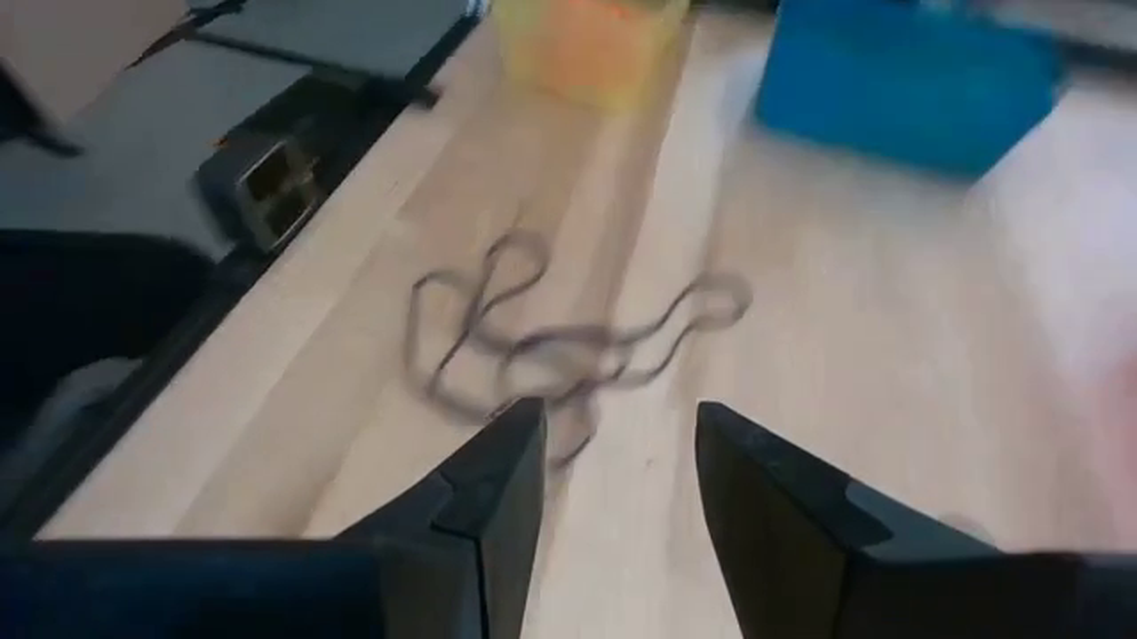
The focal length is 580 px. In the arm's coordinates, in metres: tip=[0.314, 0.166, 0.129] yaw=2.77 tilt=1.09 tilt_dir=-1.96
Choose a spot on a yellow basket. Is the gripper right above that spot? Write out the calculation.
Yellow basket: pixel (581, 45)
Spot straight below the gripper: (588, 619)
Offset right in the image ≈ -0.003 m
Offset up in the image ≈ 0.357 m
Image right, in the arm's axes = (cos(yaw), sin(yaw)) = (cos(2.77), sin(2.77)) = (-0.932, 0.363)
Image up, in the arm's axes = (-sin(yaw), cos(yaw)) = (-0.363, -0.932)
Move = offset right × image right + offset up × image up = -0.003 × (-0.932, 0.363) + 0.357 × (-0.363, -0.932) = (-0.127, -0.334) m
Goal = tip + move = (0.314, 0.166) + (-0.127, -0.334) = (0.187, -0.168) m
Length of the move = √((-0.127)² + (-0.334)²) = 0.357 m
Lined up (within 0.02 m)? 0.357 ≥ 0.02, so no
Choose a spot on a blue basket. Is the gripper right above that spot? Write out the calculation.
Blue basket: pixel (906, 82)
Spot straight below the gripper: (588, 619)
Offset right in the image ≈ 0.207 m
Offset up in the image ≈ 0.305 m
Image right, in the arm's axes = (cos(yaw), sin(yaw)) = (cos(2.77), sin(2.77)) = (-0.932, 0.363)
Image up, in the arm's axes = (-sin(yaw), cos(yaw)) = (-0.363, -0.932)
Move = offset right × image right + offset up × image up = 0.207 × (-0.932, 0.363) + 0.305 × (-0.363, -0.932) = (-0.304, -0.209) m
Goal = tip + move = (0.314, 0.166) + (-0.304, -0.209) = (0.010, -0.043) m
Length of the move = √((-0.304)² + (-0.209)²) = 0.369 m
Lined up (within 0.02 m)? 0.369 ≥ 0.02, so no
